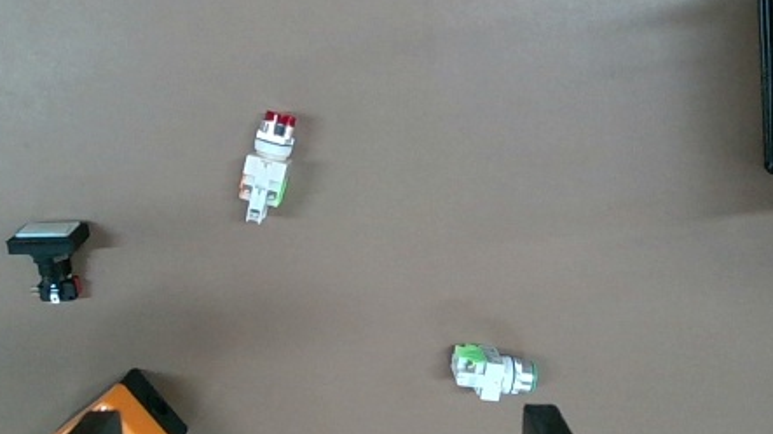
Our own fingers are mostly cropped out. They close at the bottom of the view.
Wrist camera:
Prompt: I want to touch the red button. How should I move, in my own frame, in m? Format: JSON Positive means left and up and forward.
Response: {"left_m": 0.061, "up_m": 0.053, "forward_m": 0.336}

